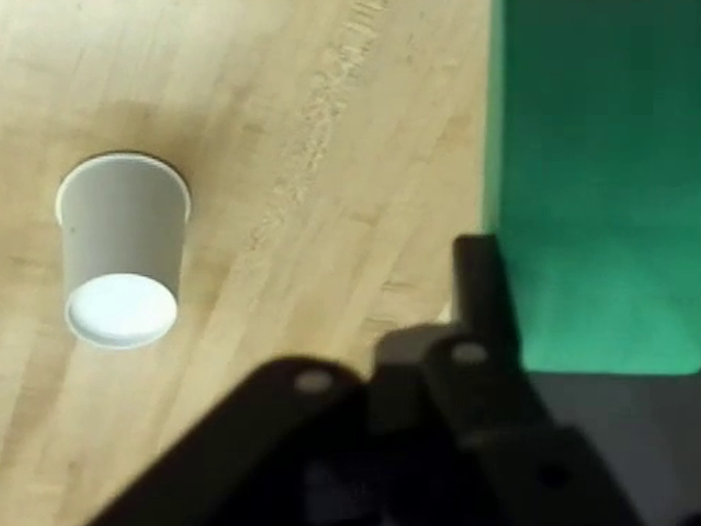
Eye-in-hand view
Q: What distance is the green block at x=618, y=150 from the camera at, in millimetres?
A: 153 mm.
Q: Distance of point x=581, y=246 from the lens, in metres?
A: Looks like 0.154 m.
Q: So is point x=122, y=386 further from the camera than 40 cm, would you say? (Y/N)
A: Y
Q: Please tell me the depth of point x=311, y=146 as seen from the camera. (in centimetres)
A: The camera is 65.2 cm from point x=311, y=146.
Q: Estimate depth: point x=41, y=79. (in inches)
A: Its depth is about 23.1 in.
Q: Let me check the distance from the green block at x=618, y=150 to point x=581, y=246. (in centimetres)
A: Roughly 1.6 cm in a straight line.
